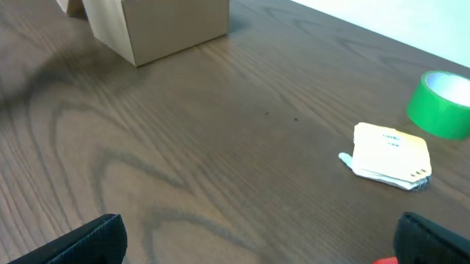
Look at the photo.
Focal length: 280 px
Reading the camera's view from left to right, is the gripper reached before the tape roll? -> Yes
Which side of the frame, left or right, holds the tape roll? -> Right
